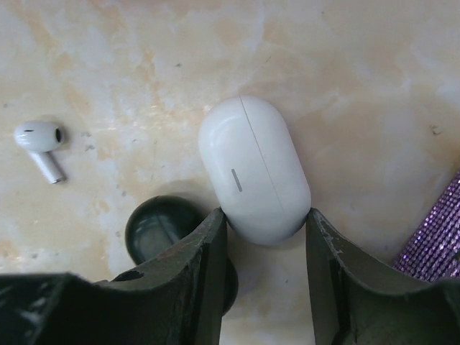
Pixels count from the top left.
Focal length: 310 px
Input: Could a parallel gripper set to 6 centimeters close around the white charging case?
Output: Yes.
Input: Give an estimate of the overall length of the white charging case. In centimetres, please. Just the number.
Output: 6.4
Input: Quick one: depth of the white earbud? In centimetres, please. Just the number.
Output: 14.3
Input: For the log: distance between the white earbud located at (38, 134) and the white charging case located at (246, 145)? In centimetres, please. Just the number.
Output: 10.0
